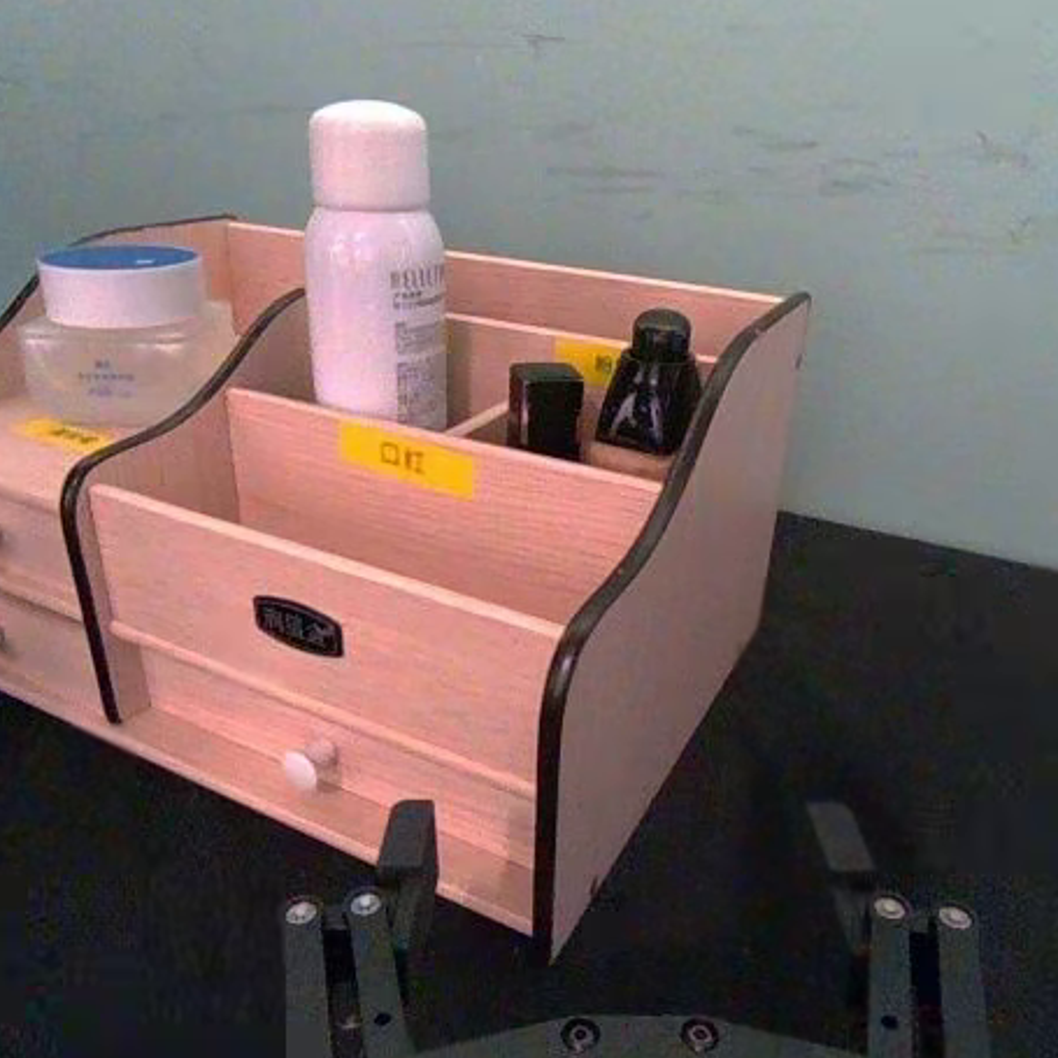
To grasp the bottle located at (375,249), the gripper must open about 42 millimetres.
